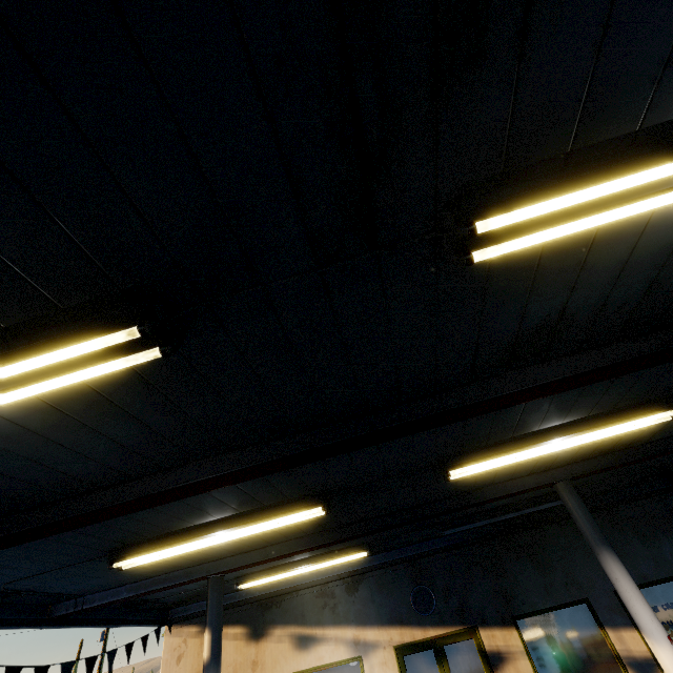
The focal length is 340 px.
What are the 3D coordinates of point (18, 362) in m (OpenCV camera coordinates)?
(-1.68, 0.14, 1.77)

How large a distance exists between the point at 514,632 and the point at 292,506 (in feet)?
22.5

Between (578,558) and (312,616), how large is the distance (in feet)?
21.4

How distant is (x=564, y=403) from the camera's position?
12.5 ft

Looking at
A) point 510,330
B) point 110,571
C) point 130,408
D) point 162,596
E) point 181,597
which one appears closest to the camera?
point 130,408

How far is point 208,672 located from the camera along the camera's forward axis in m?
5.16

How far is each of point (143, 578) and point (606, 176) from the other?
8.26 metres

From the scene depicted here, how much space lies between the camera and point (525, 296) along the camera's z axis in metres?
2.33

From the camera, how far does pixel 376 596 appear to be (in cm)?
827

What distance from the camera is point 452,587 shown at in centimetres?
807

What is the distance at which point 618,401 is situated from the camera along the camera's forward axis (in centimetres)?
407

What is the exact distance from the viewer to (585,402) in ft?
12.8

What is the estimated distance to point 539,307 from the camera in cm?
246

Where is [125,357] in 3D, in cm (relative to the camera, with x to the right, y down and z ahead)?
(-118, 12, 189)

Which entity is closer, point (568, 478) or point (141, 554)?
point (141, 554)

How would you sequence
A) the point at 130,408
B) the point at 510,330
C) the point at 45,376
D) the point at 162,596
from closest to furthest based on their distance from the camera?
the point at 45,376, the point at 130,408, the point at 510,330, the point at 162,596

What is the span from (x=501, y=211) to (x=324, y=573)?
9.76 meters

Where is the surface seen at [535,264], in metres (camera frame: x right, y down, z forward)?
(1.26, -0.46, 2.13)

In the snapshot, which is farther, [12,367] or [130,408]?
[130,408]

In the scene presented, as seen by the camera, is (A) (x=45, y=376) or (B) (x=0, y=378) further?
(A) (x=45, y=376)

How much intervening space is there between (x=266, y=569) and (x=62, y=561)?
13.5ft

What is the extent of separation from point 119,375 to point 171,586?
5872 mm

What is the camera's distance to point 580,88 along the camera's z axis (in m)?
1.42
